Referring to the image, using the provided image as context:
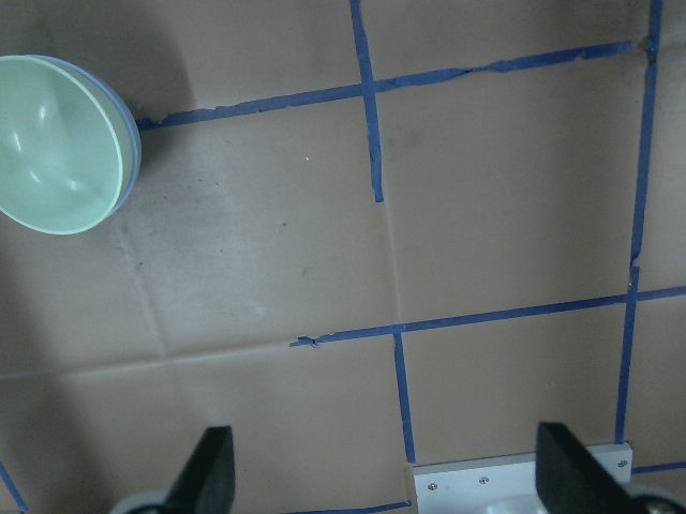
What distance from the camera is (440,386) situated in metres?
0.537

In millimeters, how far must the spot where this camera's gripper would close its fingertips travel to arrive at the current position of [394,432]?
428

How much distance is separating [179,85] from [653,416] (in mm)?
600

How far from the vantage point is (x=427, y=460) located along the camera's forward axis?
57.9 cm

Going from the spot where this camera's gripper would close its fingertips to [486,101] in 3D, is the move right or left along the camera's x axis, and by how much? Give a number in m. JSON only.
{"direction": "right", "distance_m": 0.105}

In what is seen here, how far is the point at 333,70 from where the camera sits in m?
0.413

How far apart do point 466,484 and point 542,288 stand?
0.261 m

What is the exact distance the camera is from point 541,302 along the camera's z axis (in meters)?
0.498

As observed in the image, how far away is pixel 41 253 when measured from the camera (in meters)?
0.477

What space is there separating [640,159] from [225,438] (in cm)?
44.5

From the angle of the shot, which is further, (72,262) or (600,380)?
(600,380)

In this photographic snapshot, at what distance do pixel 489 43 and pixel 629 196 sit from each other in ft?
0.634

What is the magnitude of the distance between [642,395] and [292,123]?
474mm

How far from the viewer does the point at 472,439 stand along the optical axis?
0.567 m

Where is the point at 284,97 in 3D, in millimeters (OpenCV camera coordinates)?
(-55, -132, 421)

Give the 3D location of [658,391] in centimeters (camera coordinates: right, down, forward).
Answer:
(33.9, 15.2, 54.1)

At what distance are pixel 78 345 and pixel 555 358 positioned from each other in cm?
50.1

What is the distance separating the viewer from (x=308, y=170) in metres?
0.445

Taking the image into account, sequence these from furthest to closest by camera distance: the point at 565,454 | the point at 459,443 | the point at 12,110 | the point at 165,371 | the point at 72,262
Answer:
the point at 459,443 > the point at 165,371 > the point at 72,262 > the point at 12,110 > the point at 565,454

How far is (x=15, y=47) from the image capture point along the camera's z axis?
408mm

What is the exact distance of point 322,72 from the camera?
414 mm

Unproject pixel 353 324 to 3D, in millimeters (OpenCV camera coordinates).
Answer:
(4, 73, 507)

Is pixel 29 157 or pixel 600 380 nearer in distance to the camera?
pixel 29 157

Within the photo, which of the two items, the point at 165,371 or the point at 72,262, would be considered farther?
the point at 165,371

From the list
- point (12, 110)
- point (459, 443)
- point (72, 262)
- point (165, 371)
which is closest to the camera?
point (12, 110)

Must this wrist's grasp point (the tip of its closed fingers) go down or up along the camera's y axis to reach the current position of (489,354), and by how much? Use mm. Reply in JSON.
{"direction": "down", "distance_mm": 47}

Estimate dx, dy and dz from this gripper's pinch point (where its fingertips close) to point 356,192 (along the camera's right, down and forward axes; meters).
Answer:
(-0.005, -0.116, 0.293)
